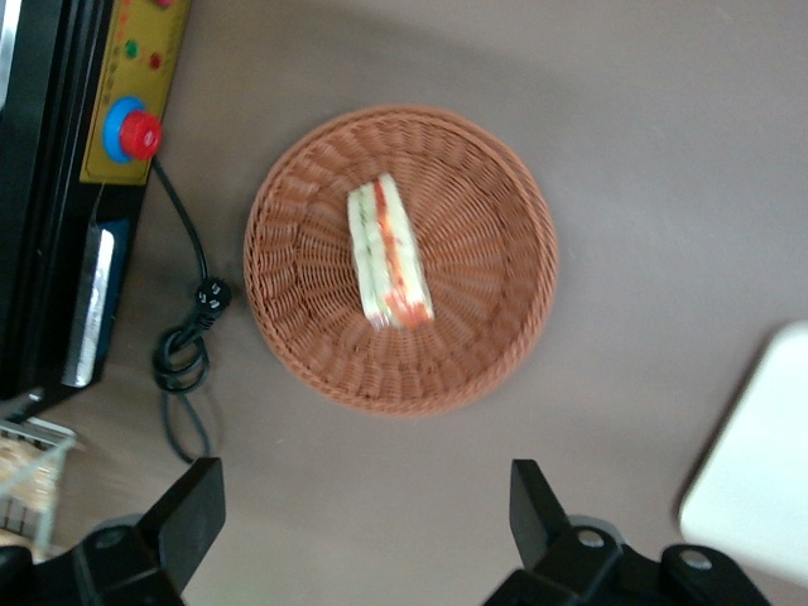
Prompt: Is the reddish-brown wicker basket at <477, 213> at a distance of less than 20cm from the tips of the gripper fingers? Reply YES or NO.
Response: NO

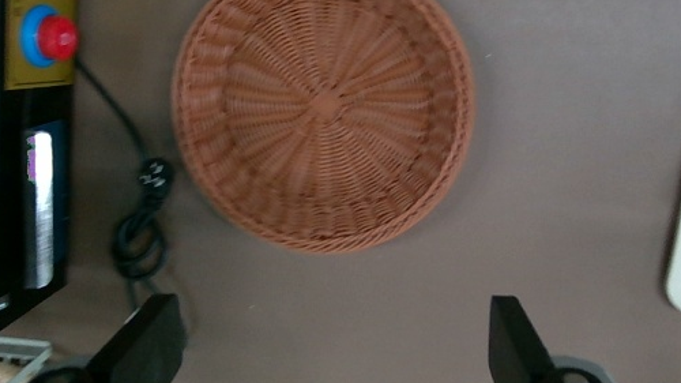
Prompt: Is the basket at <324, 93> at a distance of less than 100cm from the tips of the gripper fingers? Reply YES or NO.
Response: YES

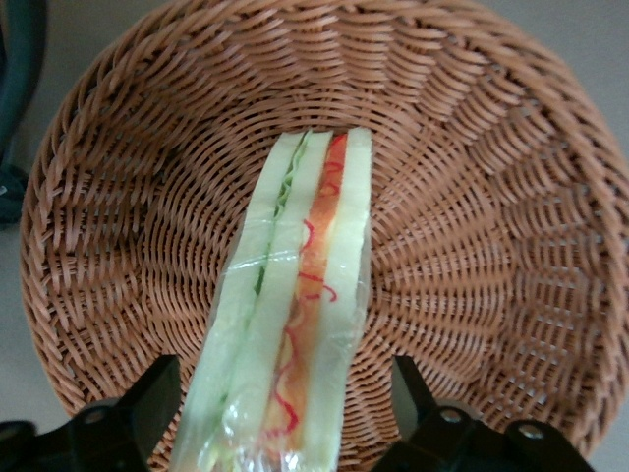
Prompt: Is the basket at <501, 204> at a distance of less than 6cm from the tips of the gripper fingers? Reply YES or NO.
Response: NO

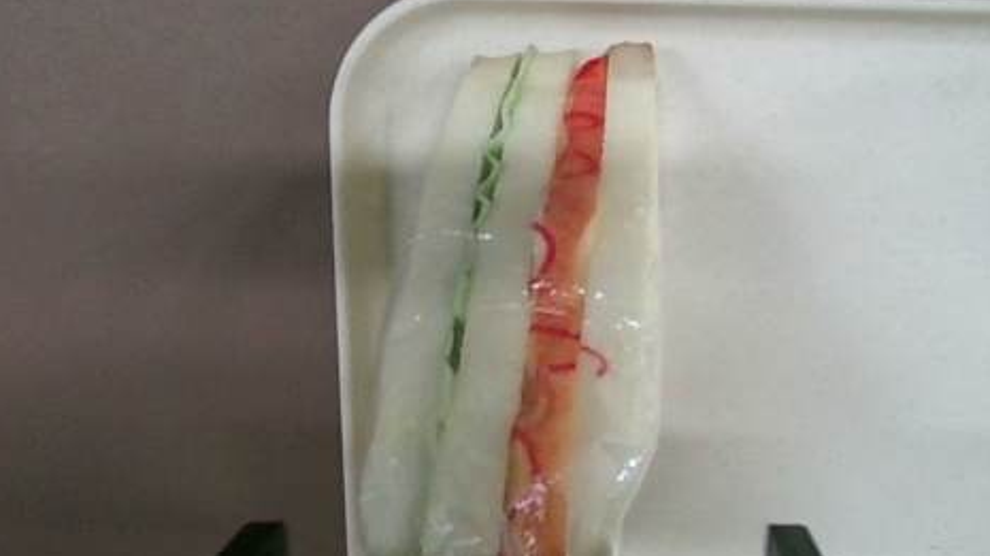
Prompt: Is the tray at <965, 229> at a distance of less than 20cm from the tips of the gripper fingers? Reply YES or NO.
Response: YES

